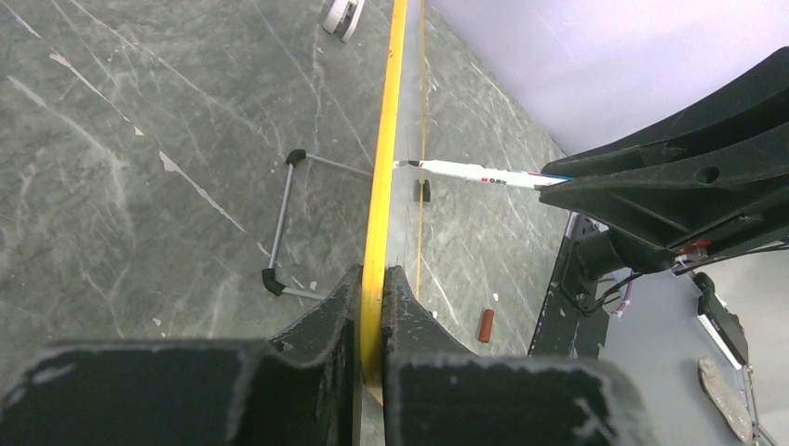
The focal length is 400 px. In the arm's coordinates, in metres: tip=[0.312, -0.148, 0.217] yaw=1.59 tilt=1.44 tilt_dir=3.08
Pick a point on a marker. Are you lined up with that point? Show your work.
Marker: at (472, 172)
Spot straight below the gripper: (237, 366)
Gap right in the image ≈ 0.072 m
Gap up in the image ≈ 0.089 m
Image right, in the arm's axes = (cos(yaw), sin(yaw)) = (cos(1.59), sin(1.59)) = (-0.019, 1.000)
Image up, in the arm's axes = (-sin(yaw), cos(yaw)) = (-1.000, -0.019)
Move = gap right * image right + gap up * image up = 0.072 * (-0.019, 1.000) + 0.089 * (-1.000, -0.019) = (-0.090, 0.070) m
New position = tip + move = (0.312, -0.148) + (-0.090, 0.070) = (0.222, -0.078) m
Length of the move = sqrt((-0.090)^2 + 0.070^2) = 0.114 m
Lined up (within 0.02 m)? 0.114 >= 0.02, so no
